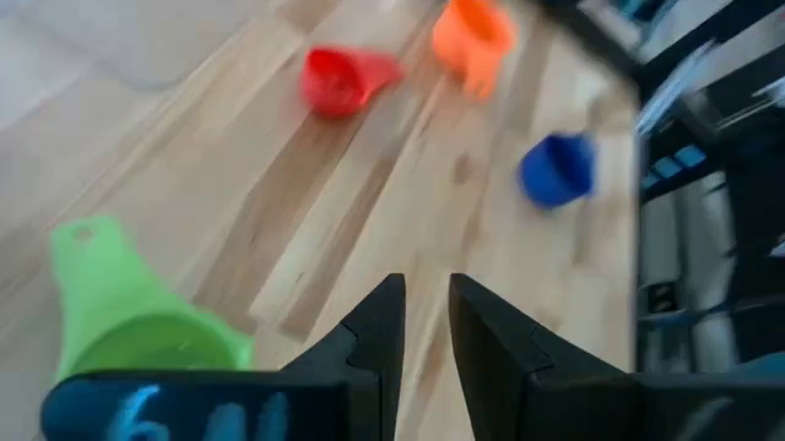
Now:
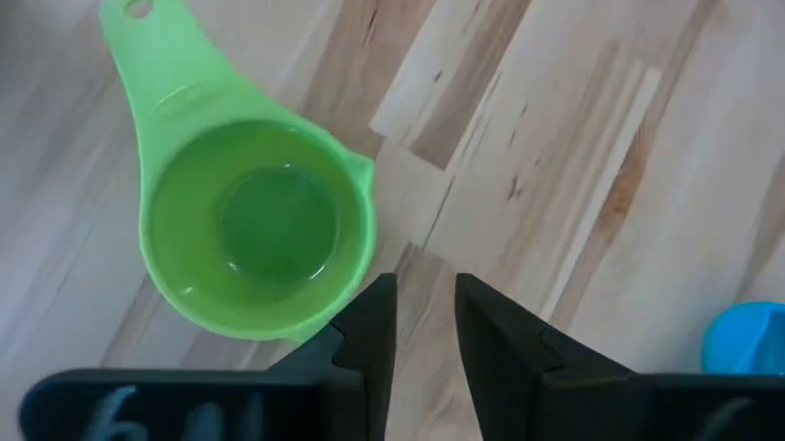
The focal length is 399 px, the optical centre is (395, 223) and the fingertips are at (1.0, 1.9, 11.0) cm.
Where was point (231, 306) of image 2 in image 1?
out of view
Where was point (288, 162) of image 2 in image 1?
[183, 345]
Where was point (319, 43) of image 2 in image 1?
[213, 254]
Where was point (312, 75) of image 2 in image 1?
[205, 276]
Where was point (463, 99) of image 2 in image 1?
[318, 291]
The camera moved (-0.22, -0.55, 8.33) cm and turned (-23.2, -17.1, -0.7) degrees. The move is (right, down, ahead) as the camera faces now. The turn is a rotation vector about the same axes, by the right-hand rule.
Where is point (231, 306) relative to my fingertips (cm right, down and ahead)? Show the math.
Same point in image 1: out of view, so can't triangulate
Estimated depth ≈ 15.2 cm
Right of the camera = (x - centre x) * depth / focal length = (231 - 395) * 15.2 / 399 = -6.2 cm
Down from the camera = (y - centre y) * depth / focal length = (306 - 223) * 15.2 / 399 = 3.2 cm
Offset = (right, down, depth) - fingertips = (-6.2, 3.2, 15.2) - (1.0, 1.9, 11.0) = (-7.2, 1.3, 4.2) cm
Between the fingers? no
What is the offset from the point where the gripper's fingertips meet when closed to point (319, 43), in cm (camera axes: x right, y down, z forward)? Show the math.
Same point in image 1: (213, 254)
Lens distortion: small
Corrected for the turn = (213, 254) rotated by (23.2, 17.1, 0.7) degrees = (339, 89)
Disparity in y = 89 - 43 = 46 px
Pixels from centre = 89 - 223 = -134 px
Depth = (focal length * move down - pixels from centre * move ahead) / disparity = (399 * (-0.55) - (-134) * 8.33) / 46 = (-219.45 - (-1116.22)) / 46 = 896.77 / 46 = 19.5 cm
Right of the camera ≈ -3.7 cm
Down from the camera ≈ -9.0 cm
Offset = (right, down, depth) - fingertips = (-3.7, -9.0, 19.5) - (1.0, 1.9, 11.0) = (-4.7, -10.9, 8.5) cm
Between the fingers? no
